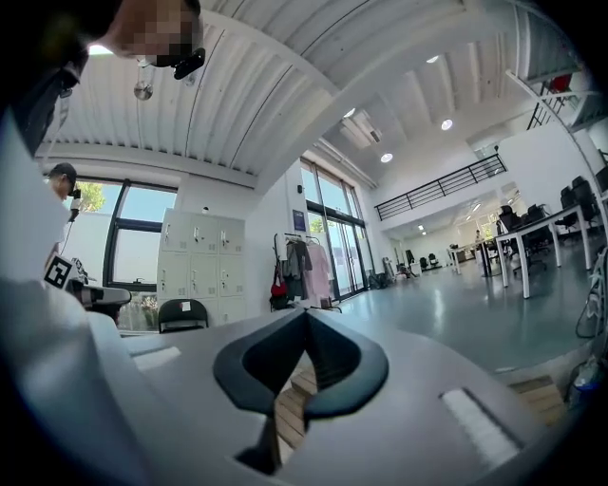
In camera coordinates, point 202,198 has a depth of 1.77 meters.
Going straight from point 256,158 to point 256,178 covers 0.44 meters.
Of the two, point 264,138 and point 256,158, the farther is point 256,158.
